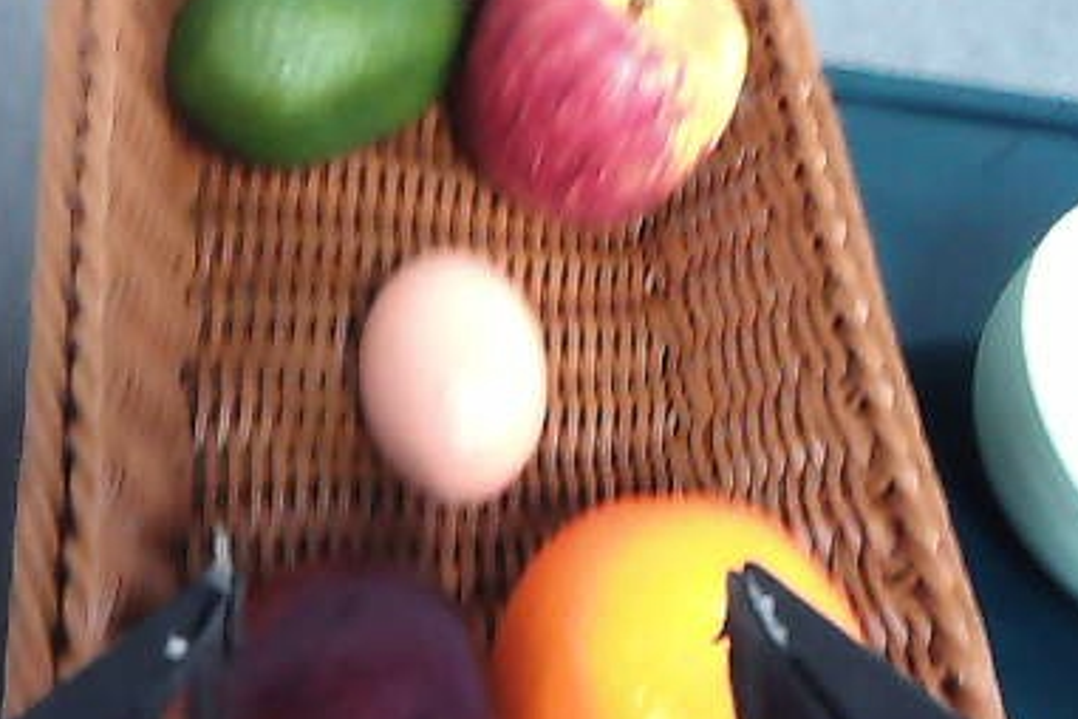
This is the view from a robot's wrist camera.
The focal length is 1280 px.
If the green fruit @ (318, 43) is struck on the side facing toward the apple @ (598, 66), which way does it get knocked from the camera's view, left or right?
Options: right | left
Answer: left
Suppose the green fruit @ (318, 43) stays put and the apple @ (598, 66) is blown toward it. Would the apple @ (598, 66) drift to the right in the photo?
Options: yes | no
Answer: no
